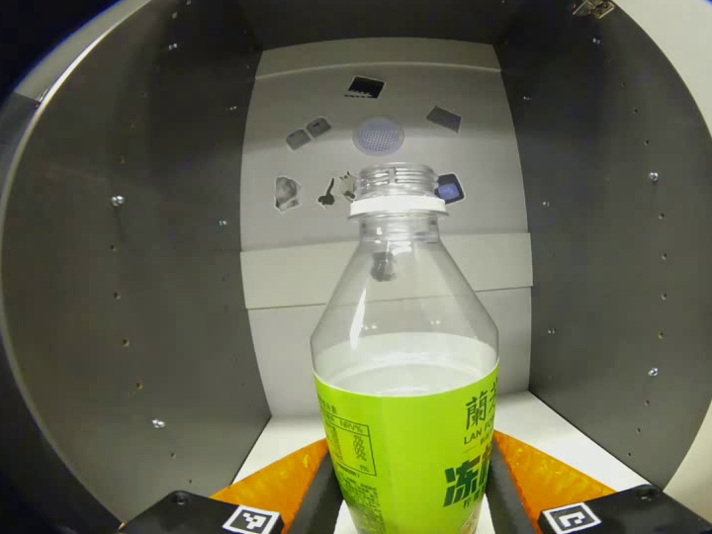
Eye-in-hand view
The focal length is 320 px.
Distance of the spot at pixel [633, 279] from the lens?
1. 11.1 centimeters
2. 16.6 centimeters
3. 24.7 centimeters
2
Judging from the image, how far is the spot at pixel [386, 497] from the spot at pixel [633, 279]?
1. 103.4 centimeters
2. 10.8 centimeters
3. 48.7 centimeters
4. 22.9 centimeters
4
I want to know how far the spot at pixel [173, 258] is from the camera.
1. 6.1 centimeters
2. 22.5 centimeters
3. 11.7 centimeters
2
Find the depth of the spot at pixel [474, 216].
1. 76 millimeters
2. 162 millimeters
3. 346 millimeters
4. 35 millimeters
3
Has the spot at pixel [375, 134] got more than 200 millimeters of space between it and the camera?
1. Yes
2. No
1
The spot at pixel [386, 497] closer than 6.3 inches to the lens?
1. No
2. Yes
2
